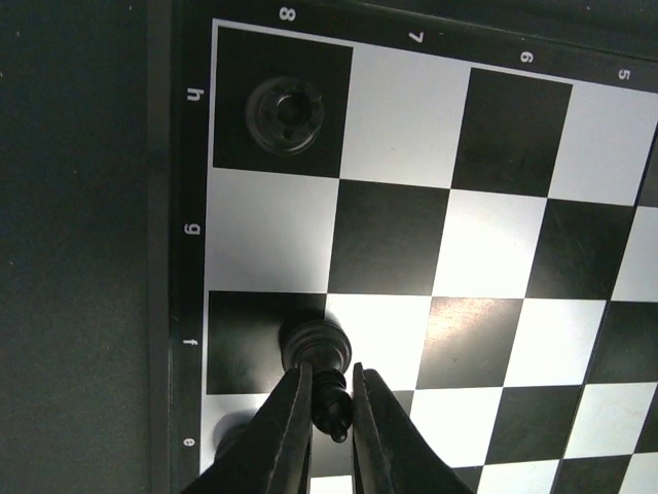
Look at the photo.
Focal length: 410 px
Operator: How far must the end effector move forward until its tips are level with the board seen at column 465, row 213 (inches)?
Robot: 1.4 inches.
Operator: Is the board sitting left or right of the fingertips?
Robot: Right.
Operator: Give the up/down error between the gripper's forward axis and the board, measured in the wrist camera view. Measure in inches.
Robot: 1.2 inches up.
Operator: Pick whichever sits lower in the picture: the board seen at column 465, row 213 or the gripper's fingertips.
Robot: The gripper's fingertips.
